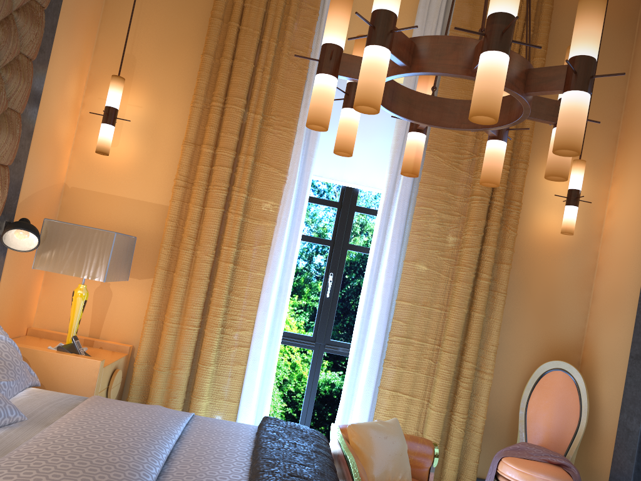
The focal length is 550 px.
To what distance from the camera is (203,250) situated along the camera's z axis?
3714 millimetres

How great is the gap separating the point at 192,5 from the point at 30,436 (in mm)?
3071

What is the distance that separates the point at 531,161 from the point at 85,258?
3157mm

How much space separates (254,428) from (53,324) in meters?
1.79

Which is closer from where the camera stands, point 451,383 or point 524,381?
point 451,383

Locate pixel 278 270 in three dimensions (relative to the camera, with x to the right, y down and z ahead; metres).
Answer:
(-0.29, 0.12, 3.83)

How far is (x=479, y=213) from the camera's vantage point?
386cm

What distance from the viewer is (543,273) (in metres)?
4.11

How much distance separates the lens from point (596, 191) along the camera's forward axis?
4163mm

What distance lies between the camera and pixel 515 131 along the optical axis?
3.92 m

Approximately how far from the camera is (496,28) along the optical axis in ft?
5.39

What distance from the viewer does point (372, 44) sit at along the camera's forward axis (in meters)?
1.76

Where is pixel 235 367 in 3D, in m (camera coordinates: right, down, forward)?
(-0.58, 0.79, 3.79)

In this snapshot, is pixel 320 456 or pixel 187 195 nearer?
pixel 320 456

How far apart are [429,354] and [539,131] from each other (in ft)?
6.09

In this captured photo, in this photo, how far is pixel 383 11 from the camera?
1760 millimetres

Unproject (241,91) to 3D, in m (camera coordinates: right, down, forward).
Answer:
(-0.54, -1.09, 3.78)

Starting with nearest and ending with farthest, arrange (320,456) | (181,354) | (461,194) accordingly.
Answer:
(320,456)
(181,354)
(461,194)

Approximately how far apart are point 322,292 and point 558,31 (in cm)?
265

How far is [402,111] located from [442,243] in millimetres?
1690

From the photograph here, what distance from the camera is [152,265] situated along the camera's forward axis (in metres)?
3.91

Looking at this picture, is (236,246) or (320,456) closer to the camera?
(320,456)

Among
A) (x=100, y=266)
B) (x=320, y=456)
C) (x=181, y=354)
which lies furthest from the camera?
(x=181, y=354)
